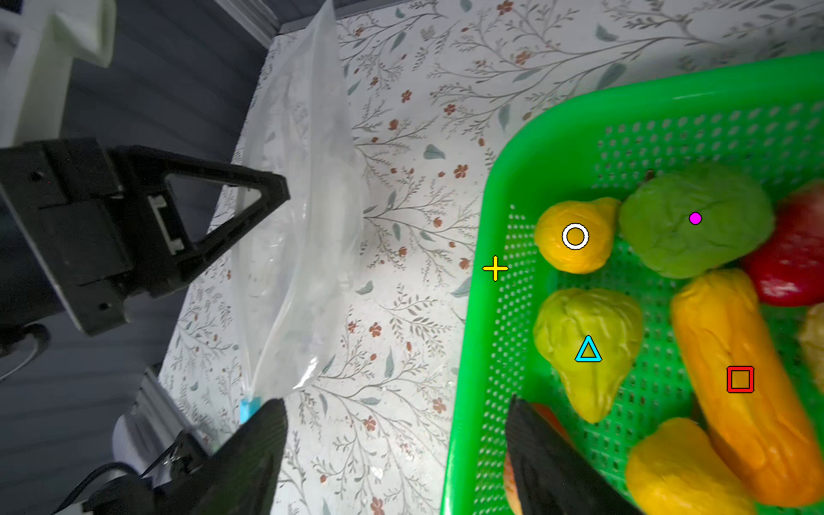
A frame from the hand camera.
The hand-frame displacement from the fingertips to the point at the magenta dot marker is 17.6cm right, 2.7cm up and 9.4cm forward.
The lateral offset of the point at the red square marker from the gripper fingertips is 19.8cm right.
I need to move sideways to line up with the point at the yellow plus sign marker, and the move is 7.0cm right.
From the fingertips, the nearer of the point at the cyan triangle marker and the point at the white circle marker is the point at the cyan triangle marker.
